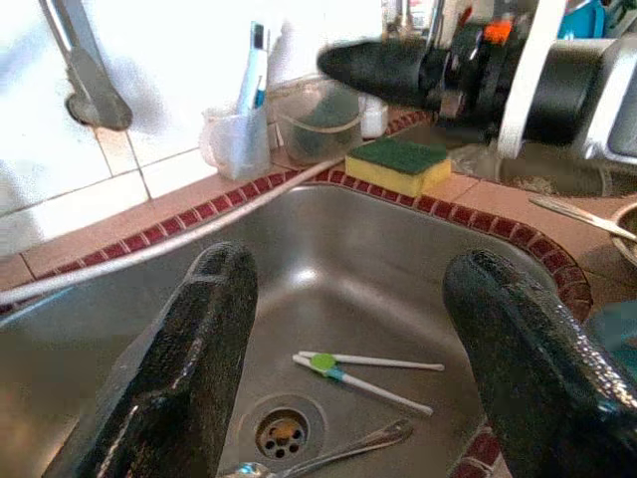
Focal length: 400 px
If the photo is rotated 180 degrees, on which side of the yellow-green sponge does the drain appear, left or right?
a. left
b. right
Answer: b. right
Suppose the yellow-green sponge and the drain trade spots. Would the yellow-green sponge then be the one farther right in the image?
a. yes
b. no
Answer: b. no
